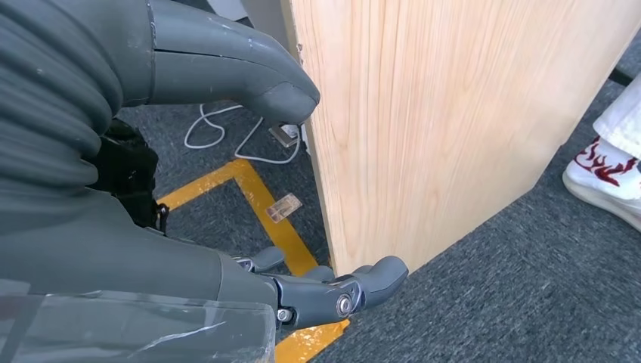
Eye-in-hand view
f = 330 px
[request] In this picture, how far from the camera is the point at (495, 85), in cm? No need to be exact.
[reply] Maybe 38 centimeters.
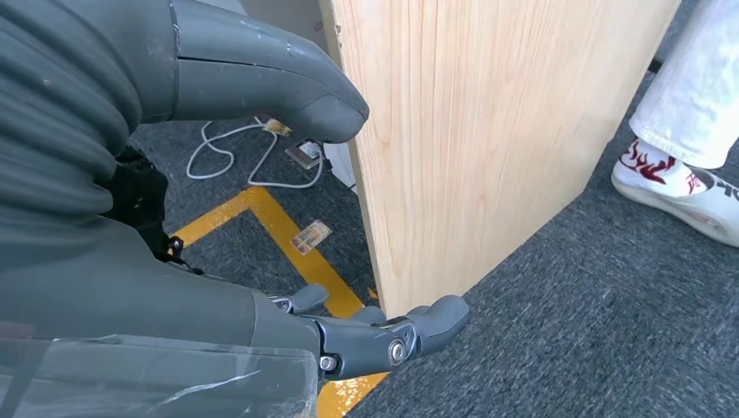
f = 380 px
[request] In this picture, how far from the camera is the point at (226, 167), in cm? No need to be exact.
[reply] Maybe 101 centimeters.
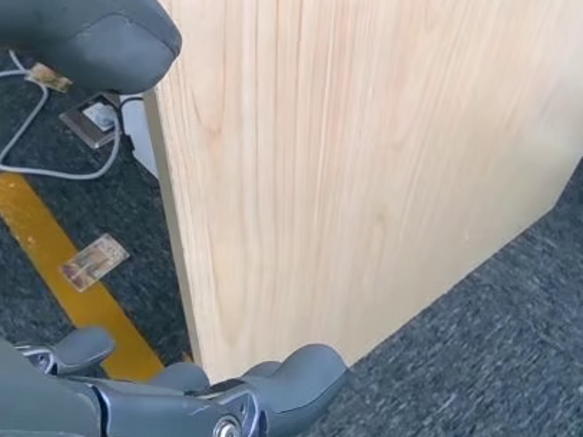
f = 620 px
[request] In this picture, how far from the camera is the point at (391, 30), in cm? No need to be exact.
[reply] Maybe 36 centimeters.
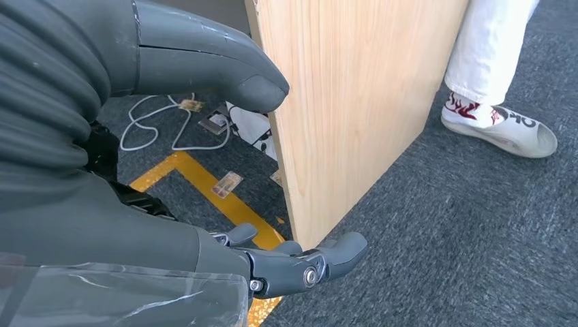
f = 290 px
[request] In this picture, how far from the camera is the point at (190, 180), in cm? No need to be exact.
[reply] Maybe 89 centimeters.
